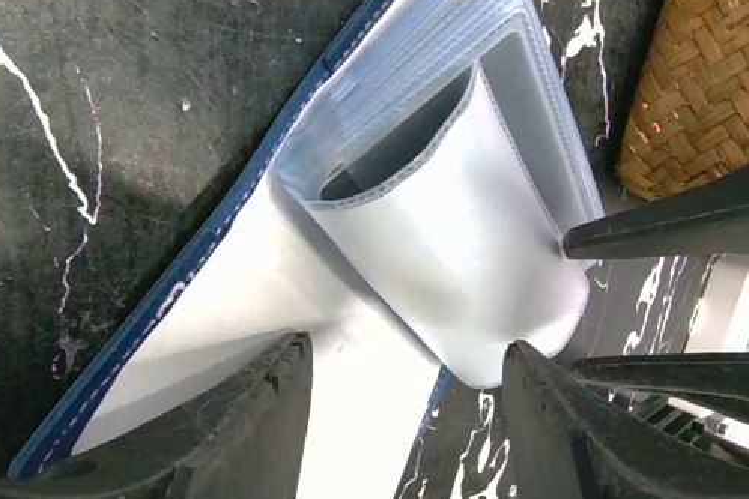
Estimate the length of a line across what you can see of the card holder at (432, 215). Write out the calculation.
True size: about 4.5 cm
Edges: (377, 292), (537, 194)
Size in the image = sqrt((537 - 377)^2 + (292 - 194)^2) = 188 px
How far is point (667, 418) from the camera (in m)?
0.456
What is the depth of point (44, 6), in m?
0.097
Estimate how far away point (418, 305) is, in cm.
15.5
